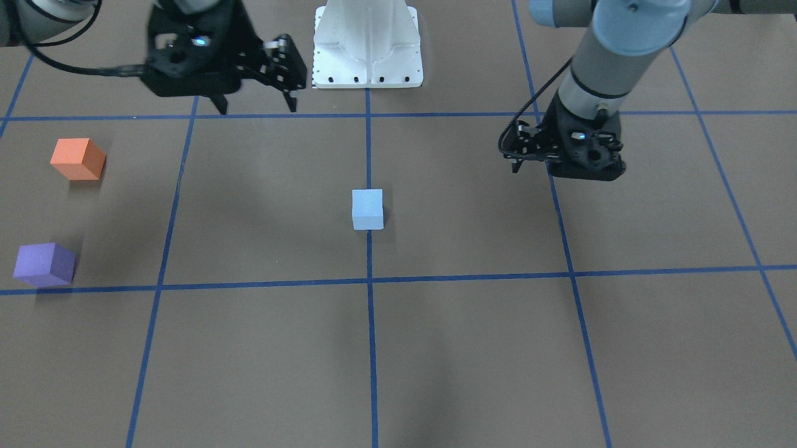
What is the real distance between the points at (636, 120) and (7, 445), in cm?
138.2
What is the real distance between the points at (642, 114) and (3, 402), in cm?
140.8
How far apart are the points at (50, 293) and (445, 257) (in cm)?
73.9
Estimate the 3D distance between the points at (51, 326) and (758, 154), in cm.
153.4
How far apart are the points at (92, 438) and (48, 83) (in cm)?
79.4
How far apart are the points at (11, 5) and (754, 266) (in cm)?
134.9
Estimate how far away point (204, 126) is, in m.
0.964
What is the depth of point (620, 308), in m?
0.840
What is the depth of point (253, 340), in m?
0.780
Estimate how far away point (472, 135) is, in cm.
98.8
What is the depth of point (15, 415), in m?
0.707
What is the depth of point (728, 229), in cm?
91.9
